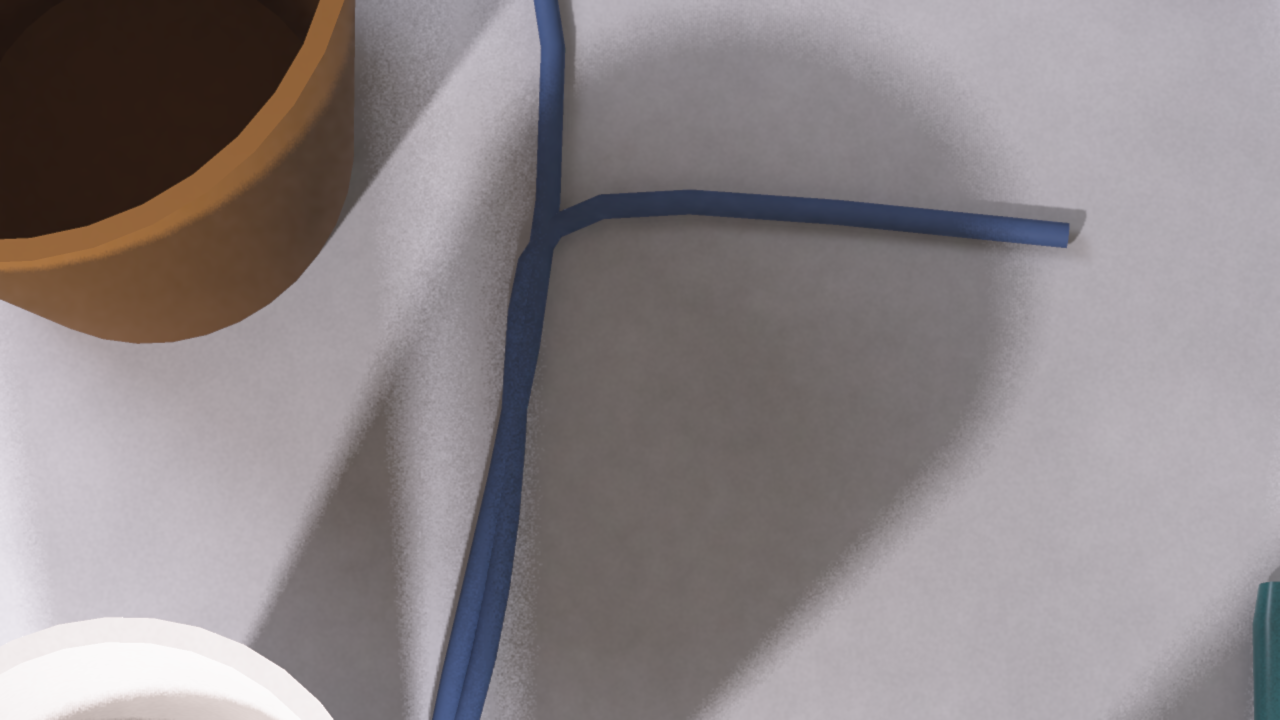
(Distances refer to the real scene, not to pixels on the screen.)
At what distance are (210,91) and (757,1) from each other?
89 millimetres

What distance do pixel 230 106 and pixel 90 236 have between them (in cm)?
10.3

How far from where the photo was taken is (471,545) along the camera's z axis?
0.469m

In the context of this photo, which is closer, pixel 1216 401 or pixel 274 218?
pixel 274 218

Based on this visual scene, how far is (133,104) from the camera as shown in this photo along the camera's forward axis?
1.599 ft

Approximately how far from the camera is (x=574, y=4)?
1.615 ft

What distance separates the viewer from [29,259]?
15.19 inches

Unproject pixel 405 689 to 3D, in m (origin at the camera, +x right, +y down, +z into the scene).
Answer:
(-0.036, 0.050, 0.467)

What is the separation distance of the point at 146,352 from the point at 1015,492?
13.8 centimetres

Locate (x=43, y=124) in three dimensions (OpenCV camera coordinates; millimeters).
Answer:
(-95, -38, 487)

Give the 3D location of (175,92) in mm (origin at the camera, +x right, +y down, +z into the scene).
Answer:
(-74, -43, 488)

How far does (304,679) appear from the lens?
468 mm

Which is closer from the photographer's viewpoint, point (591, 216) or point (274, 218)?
point (274, 218)

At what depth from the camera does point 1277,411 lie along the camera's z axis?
1.544 feet

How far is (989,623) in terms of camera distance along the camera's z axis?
0.465 m

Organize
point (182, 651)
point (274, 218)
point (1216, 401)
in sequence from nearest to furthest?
point (182, 651)
point (274, 218)
point (1216, 401)

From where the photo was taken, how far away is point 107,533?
18.70 inches

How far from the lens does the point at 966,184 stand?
482 millimetres

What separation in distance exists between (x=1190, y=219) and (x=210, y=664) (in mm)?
188

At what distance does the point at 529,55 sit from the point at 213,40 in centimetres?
5.1

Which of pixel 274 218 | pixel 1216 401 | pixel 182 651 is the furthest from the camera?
pixel 1216 401

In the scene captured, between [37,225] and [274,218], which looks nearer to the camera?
[274,218]

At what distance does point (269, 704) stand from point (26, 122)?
0.496 ft
